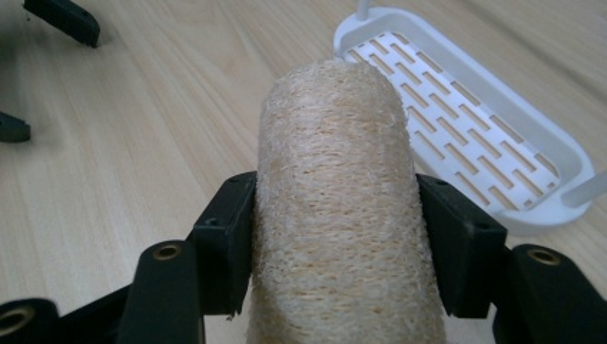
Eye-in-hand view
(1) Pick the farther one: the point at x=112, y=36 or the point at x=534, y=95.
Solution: The point at x=112, y=36
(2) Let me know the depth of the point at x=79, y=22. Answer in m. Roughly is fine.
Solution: Approx. 0.20 meters
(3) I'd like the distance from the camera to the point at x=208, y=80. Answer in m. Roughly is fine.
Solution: Approx. 0.20 meters
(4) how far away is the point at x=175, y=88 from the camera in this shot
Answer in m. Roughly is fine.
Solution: Approx. 0.20 meters
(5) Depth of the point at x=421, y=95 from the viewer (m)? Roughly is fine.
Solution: Approx. 0.19 meters
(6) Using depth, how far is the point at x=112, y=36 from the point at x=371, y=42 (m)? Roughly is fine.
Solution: Approx. 0.19 meters
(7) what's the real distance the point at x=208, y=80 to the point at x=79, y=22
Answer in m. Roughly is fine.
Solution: Approx. 0.09 meters
